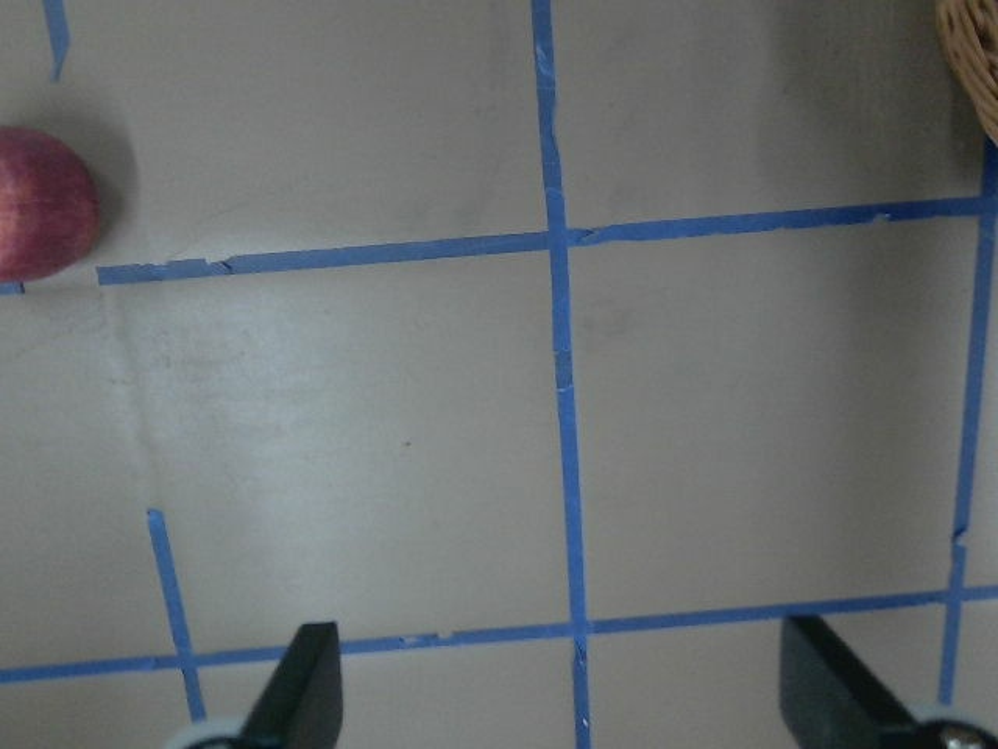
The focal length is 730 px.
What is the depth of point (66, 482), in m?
0.393
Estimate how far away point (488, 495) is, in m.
0.397
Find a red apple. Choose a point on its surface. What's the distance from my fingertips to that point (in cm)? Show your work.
Where the fingertips would meet: at (555, 635), depth ≈ 16.0 cm
Red apple: at (46, 202), depth ≈ 33.3 cm
Ahead = object depth - fingertip depth = 33.3 - 16.0 = 17.3 cm
Right of the fingertips ≈ -22.2 cm
Down from the fingertips ≈ -13.7 cm
Straight-line distance = sqrt(ahead^2 + right^2 + down^2) = sqrt(17.3^2 + (-22.2)^2 + (-13.7)^2) = 31.3 cm
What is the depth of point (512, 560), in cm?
40.5
